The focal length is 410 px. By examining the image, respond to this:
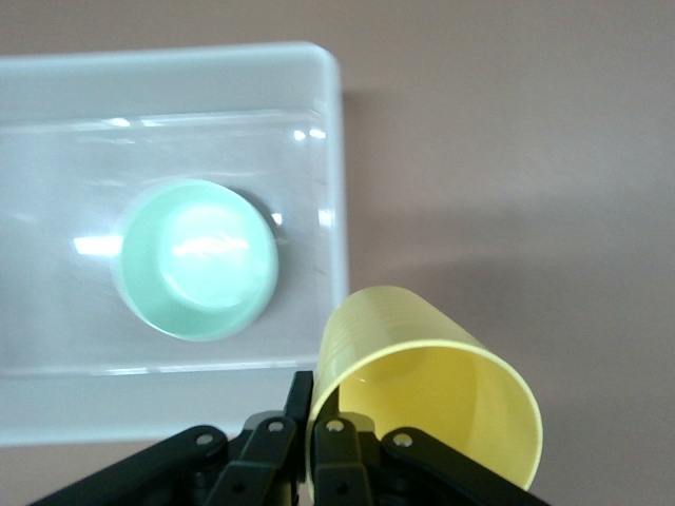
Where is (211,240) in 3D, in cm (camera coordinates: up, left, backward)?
(1.4, 11.1, -35.0)

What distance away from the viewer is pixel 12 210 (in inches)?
13.61

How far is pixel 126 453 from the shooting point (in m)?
0.368

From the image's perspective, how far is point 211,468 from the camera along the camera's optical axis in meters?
0.106

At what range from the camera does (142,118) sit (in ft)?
1.120

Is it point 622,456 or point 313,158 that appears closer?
point 313,158

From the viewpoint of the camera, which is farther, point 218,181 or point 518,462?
point 218,181

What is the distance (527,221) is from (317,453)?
311 millimetres

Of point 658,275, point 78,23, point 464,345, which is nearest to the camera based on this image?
point 464,345

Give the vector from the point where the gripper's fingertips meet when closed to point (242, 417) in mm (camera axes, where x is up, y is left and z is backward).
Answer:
(-47, 57, -113)

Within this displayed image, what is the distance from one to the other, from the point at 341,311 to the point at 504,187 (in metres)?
0.226

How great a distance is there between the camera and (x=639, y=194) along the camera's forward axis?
1.161 ft

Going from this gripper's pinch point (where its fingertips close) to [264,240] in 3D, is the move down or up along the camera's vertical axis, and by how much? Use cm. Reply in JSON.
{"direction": "up", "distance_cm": 7.6}

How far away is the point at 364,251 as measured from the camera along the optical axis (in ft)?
1.162

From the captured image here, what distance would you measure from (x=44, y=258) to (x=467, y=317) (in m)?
0.372

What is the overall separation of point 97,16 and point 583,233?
451 mm

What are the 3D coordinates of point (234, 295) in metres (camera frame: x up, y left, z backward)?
(-0.033, 0.092, -0.355)

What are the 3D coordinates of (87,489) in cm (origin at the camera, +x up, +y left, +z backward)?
(-5.3, 5.8, -9.2)

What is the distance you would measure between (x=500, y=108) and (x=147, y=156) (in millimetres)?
303

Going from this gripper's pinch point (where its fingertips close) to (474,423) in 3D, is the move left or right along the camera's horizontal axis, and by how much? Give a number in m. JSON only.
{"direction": "right", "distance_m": 0.065}

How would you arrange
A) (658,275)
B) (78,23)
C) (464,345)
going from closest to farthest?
(464,345) < (78,23) < (658,275)

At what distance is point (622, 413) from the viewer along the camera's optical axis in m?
0.370

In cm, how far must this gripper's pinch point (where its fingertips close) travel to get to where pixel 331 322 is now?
4.5

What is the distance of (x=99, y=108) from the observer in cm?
32.0

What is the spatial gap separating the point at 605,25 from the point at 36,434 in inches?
20.96

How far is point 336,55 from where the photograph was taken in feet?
1.117
